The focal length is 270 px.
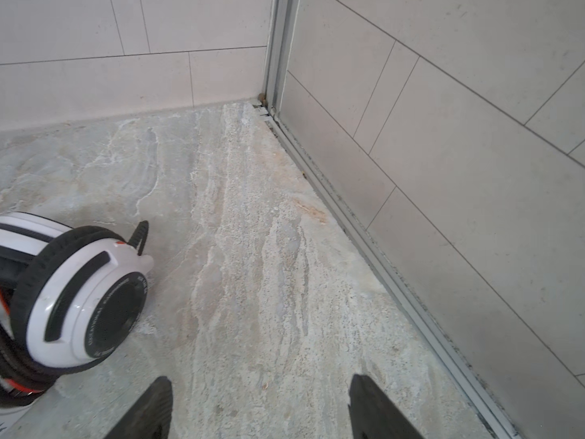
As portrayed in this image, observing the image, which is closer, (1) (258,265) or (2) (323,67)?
(1) (258,265)

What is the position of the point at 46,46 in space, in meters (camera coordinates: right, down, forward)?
(-0.329, -0.216, 0.337)

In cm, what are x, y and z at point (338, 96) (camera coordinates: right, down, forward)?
(6.4, -16.9, 42.7)

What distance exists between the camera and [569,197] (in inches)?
9.59

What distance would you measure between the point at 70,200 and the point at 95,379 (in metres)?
0.208

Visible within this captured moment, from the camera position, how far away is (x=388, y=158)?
1.238 feet

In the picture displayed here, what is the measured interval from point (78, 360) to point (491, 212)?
1.243ft

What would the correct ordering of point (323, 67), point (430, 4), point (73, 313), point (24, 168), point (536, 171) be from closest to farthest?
point (73, 313) → point (536, 171) → point (430, 4) → point (24, 168) → point (323, 67)

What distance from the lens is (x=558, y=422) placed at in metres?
0.278

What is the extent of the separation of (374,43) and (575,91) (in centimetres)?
19.9

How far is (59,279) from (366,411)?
0.193m

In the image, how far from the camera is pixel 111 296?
0.180 meters

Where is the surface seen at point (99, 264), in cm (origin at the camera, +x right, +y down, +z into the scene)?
(-14.1, 3.1, 18.0)

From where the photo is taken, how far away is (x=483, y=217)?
0.978 ft

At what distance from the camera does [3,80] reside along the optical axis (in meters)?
0.333

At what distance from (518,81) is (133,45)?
0.462 metres

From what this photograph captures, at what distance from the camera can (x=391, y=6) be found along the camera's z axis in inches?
12.90

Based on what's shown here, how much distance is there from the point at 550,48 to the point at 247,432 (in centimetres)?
36.4

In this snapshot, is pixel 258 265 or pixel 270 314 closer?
pixel 270 314

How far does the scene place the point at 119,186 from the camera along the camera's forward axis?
0.333 metres

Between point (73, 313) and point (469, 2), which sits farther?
point (469, 2)

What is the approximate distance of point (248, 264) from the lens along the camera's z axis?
0.306 metres

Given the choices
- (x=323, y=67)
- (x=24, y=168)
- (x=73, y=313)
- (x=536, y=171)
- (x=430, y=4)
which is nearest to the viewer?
(x=73, y=313)
